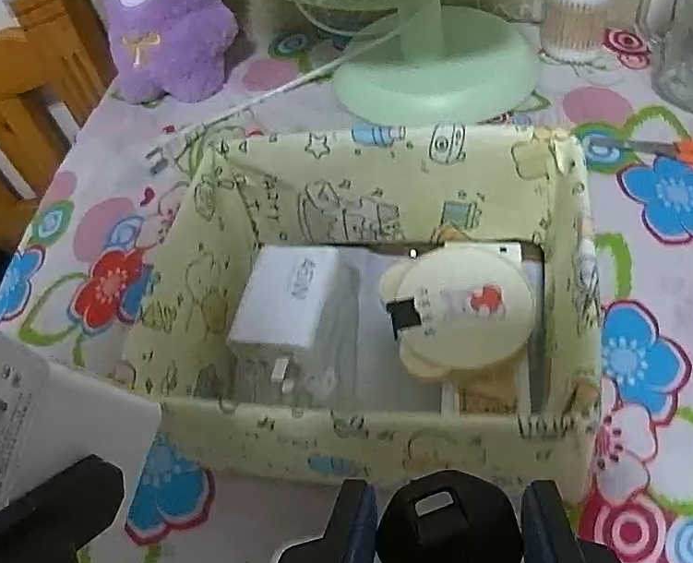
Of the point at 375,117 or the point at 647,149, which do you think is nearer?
the point at 647,149

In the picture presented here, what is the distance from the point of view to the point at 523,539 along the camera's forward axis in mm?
108

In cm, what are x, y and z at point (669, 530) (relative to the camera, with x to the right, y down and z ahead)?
(15.7, 12.1, 22.7)

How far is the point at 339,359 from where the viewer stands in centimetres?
29.6

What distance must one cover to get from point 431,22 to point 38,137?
535 millimetres

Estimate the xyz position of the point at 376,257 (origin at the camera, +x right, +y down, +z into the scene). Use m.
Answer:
(0.018, -0.014, 0.344)

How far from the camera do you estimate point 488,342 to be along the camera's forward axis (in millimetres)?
266

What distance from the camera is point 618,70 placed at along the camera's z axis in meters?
0.432

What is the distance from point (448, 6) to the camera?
488mm

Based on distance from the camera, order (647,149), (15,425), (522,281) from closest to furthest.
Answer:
(15,425)
(522,281)
(647,149)

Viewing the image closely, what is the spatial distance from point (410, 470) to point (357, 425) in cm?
4.3

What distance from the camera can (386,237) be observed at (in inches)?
13.00

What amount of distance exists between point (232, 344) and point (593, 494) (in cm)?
19.3

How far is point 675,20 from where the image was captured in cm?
34.9

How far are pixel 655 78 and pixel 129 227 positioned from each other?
442 mm

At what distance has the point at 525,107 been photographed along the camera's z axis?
419 mm

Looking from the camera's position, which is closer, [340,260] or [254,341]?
[254,341]

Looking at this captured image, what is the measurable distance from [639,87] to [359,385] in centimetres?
34.5

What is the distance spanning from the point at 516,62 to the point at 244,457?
366 mm

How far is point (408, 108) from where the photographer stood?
0.421 meters

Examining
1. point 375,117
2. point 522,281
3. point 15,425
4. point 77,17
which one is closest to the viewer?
point 15,425

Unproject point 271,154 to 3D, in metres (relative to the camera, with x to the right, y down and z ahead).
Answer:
(-0.041, -0.068, 0.298)

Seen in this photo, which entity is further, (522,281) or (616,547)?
(522,281)
